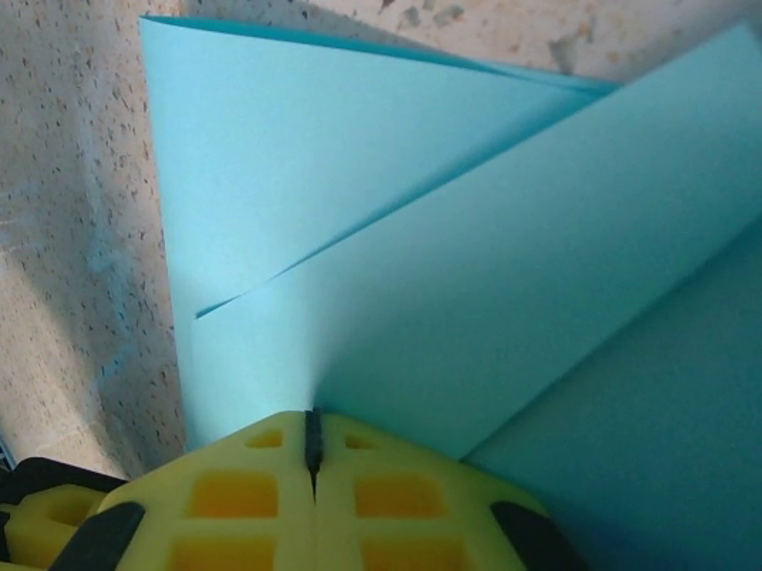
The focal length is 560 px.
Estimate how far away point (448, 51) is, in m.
0.061
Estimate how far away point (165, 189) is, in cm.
11.4
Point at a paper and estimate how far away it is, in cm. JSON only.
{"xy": [428, 325], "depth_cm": 7.1}
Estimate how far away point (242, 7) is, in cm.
8.4
